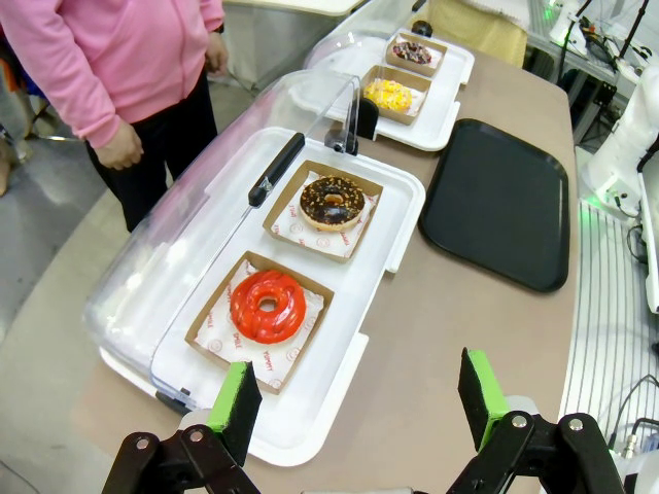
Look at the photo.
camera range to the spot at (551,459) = 8.5 cm
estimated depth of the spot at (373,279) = 49.9 cm
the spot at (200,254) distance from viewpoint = 29.9 cm
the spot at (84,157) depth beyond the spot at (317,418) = 142.3 cm
